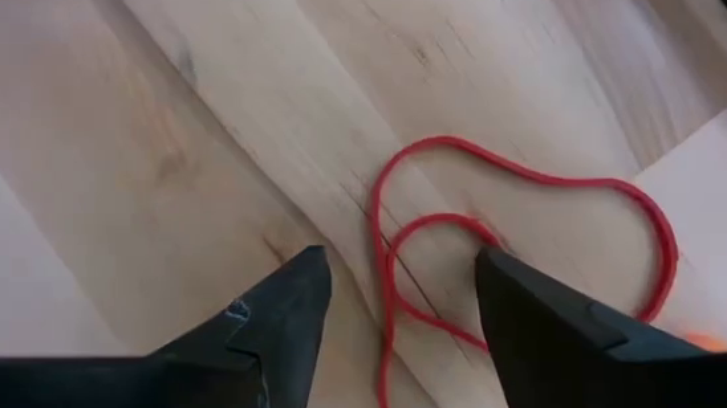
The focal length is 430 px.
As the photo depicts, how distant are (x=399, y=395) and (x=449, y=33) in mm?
95

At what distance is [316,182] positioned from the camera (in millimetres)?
111

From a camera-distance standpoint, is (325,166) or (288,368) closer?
(288,368)

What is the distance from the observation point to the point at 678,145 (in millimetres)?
114

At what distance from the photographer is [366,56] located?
0.112 metres

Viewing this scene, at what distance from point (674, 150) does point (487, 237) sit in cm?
5.7

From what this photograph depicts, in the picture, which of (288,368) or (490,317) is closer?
(288,368)

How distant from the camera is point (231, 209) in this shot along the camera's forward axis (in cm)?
11.0

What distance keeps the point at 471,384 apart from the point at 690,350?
2.32 inches

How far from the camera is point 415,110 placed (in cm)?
11.2

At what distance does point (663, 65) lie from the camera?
0.115 metres

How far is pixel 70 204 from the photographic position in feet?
0.355

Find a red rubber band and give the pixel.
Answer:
(480, 229)

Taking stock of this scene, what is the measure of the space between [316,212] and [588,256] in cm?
7.2

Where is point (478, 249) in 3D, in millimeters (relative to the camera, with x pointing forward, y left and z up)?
(112, -30, -12)

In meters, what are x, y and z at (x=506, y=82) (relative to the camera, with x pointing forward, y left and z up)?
(0.113, -0.038, 0.032)

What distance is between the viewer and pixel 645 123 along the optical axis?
0.114 m
